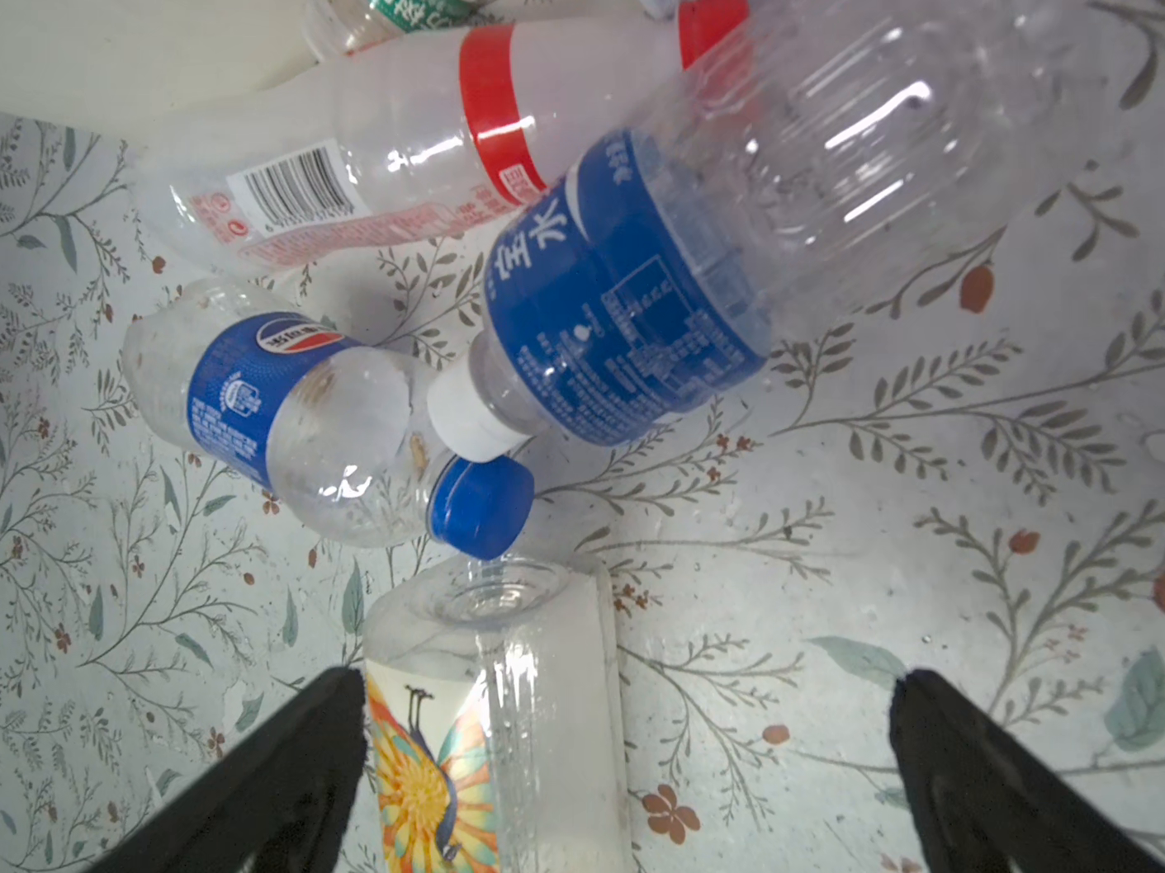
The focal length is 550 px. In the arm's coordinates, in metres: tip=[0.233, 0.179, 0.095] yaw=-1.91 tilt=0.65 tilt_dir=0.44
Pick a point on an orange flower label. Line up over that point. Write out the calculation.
Orange flower label: pixel (422, 793)
Where the gripper would land: (756, 559)
Offset right in the image ~ -0.063 m
Offset up in the image ~ -0.043 m
Image right, in the arm's axes = (cos(yaw), sin(yaw)) = (cos(-1.91), sin(-1.91)) = (-0.333, -0.943)
Image up, in the arm's axes = (-sin(yaw), cos(yaw)) = (0.943, -0.333)
Move = offset right * image right + offset up * image up = -0.063 * (-0.333, -0.943) + (-0.043) * (0.943, -0.333) = (-0.020, 0.074) m
New position = tip + move = (0.233, 0.179) + (-0.020, 0.074) = (0.213, 0.253) m
Distance to move = sqrt((-0.020)**2 + 0.074**2) = 0.077 m
Lined up before the move (within 0.02 m)? 0.077 >= 0.02, so no
